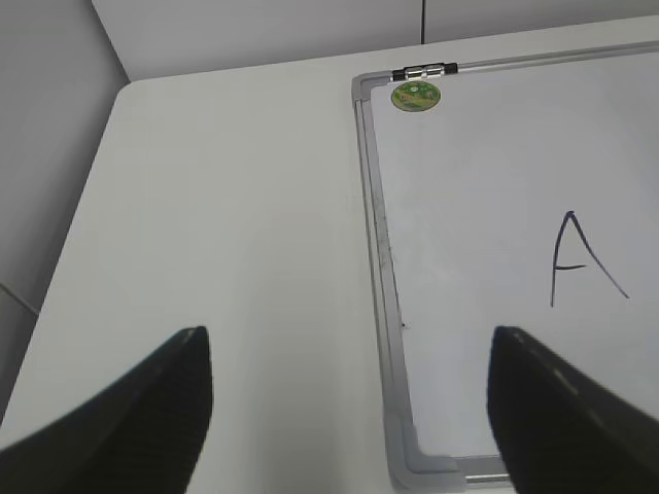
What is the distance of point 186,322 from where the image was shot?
435 millimetres

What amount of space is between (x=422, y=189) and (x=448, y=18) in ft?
0.967

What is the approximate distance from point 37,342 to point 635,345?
480 millimetres

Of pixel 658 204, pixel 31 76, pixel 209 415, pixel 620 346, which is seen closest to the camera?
pixel 209 415

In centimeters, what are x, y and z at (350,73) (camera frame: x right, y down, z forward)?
(2.6, -19.4, 62.8)

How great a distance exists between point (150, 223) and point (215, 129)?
14.6 centimetres

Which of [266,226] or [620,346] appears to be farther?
[266,226]

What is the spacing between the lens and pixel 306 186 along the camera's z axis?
518 millimetres

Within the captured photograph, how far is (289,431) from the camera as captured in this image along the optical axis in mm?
368

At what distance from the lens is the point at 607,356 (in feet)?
1.226

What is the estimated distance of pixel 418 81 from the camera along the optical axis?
1.958 ft

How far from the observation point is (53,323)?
0.450m

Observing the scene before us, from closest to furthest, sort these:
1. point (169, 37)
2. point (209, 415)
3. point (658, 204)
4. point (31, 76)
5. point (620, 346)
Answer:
point (209, 415)
point (620, 346)
point (658, 204)
point (31, 76)
point (169, 37)

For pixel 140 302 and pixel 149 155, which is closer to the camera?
pixel 140 302

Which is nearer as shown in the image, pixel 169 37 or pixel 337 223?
pixel 337 223

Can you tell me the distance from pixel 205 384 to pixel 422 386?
288 mm

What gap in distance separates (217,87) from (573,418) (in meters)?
0.625

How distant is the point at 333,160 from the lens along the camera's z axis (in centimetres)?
53.7

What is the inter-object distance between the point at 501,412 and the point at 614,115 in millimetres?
511

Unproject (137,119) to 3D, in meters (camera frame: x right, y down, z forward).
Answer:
(-0.234, -0.134, 0.621)

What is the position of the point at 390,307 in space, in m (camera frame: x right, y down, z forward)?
(0.051, 0.064, 0.420)

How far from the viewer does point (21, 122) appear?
507 mm

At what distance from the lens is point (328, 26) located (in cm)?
66.3
